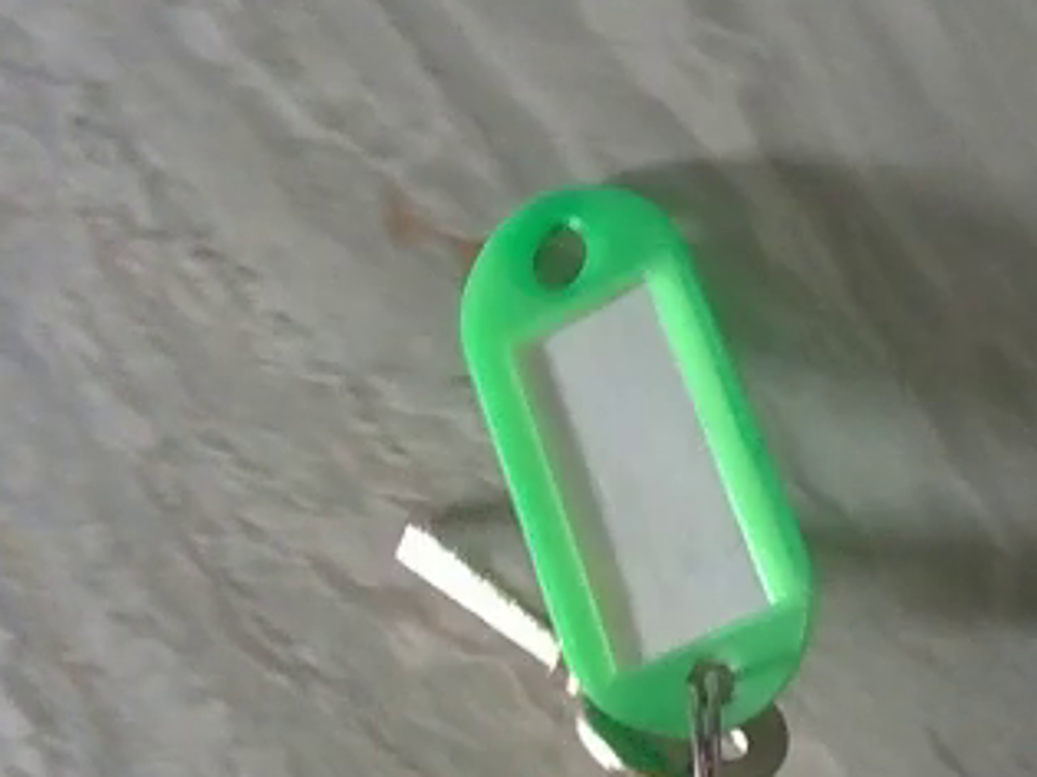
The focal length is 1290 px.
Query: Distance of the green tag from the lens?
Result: 105 millimetres
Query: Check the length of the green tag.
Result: 46 millimetres
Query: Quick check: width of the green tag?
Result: 21 millimetres
